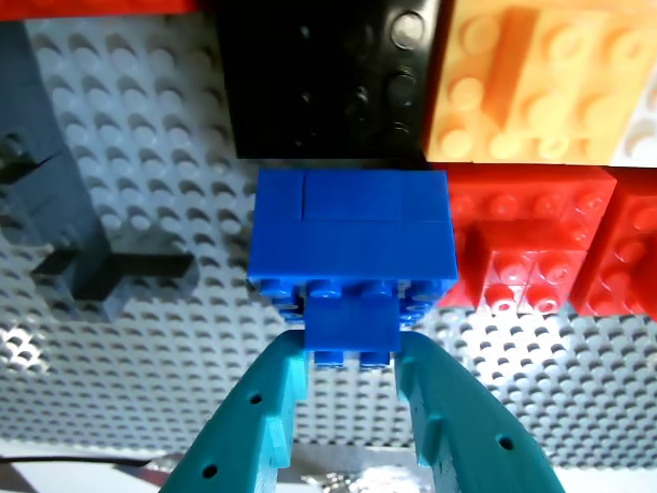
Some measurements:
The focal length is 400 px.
Of the spot at pixel (225, 261) and the spot at pixel (196, 115), which lies nearer to the camera?
the spot at pixel (196, 115)
Let me check the distance from the spot at pixel (135, 225) to the baseplate @ (125, 180).
1.2 centimeters
Would you say the spot at pixel (487, 378) or the spot at pixel (476, 211) is farther from the camera?
the spot at pixel (487, 378)
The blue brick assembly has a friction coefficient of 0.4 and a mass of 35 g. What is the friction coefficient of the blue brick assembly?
The blue brick assembly has a friction coefficient of 0.4.
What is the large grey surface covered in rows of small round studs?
A building-brick baseplate
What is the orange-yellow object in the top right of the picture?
A toy building brick assembly
How far does the baseplate @ (125, 180) lie from the point of view of this shot?
9.5 centimeters
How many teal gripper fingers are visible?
Two
